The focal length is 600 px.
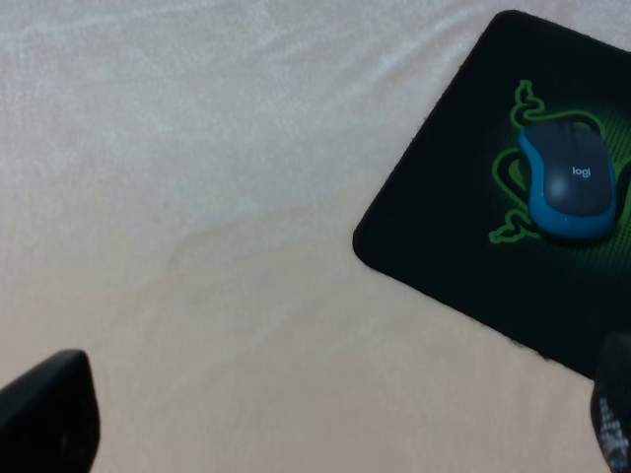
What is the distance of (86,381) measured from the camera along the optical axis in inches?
4.63

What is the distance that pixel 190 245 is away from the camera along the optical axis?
1.272ft

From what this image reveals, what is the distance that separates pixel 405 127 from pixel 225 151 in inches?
5.23

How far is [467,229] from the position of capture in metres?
0.39

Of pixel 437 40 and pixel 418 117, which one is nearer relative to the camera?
pixel 418 117

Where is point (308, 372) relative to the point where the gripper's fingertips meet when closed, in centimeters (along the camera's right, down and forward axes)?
(-1.1, 4.7, 22.3)

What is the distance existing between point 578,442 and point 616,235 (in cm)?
14.1

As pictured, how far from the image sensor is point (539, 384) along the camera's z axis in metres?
0.34

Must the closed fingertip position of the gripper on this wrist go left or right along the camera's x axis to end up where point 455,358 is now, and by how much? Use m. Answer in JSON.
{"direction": "right", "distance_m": 0.076}

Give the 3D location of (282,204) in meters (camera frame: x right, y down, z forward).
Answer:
(-0.026, -0.024, 0.405)

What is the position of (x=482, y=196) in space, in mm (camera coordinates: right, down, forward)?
(110, -30, 407)

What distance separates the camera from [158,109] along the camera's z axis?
0.45 meters

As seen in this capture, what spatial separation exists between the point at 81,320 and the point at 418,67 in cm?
30.7

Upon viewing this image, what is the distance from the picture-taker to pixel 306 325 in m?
0.36

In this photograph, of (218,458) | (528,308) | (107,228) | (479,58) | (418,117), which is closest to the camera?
(218,458)

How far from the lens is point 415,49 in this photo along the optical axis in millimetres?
481

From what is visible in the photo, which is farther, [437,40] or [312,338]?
[437,40]

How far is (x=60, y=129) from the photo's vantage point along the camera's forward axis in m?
0.43

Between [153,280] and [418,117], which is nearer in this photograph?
[153,280]

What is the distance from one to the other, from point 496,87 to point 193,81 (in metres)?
0.23

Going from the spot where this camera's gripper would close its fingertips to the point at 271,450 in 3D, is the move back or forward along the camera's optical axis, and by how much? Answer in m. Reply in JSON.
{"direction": "forward", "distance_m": 0.201}

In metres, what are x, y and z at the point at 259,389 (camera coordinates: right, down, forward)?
(-0.035, 0.085, 0.341)

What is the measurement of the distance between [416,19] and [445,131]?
0.12 metres

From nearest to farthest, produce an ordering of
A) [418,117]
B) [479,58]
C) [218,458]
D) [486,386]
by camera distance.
[218,458] → [486,386] → [418,117] → [479,58]

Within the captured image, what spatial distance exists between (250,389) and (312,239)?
0.10m

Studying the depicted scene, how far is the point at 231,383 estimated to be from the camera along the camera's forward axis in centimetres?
34.3

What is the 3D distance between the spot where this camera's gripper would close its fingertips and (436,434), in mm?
228
